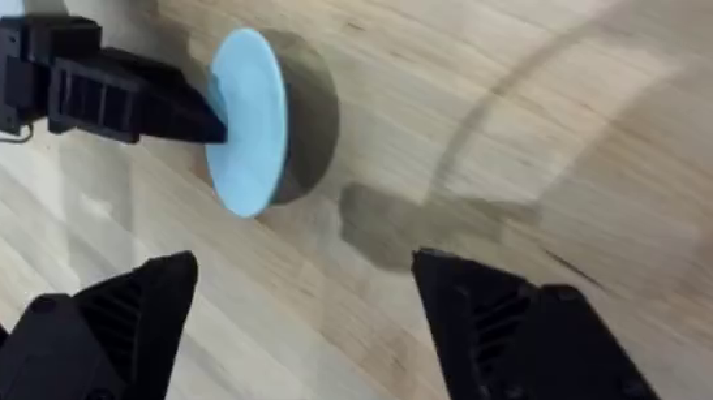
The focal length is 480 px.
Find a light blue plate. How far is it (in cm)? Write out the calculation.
Location: (248, 95)
Edges: (247, 29), (247, 216)
Size in pixels = 216 - 29 = 187 px
Real size ≈ 11.3 cm
Distance = focal length · real size / size in pixels = 480 · 11.3 / 187 = 29.0 cm
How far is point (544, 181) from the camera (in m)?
0.241
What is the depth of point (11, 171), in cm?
51.4
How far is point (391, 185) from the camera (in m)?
0.286
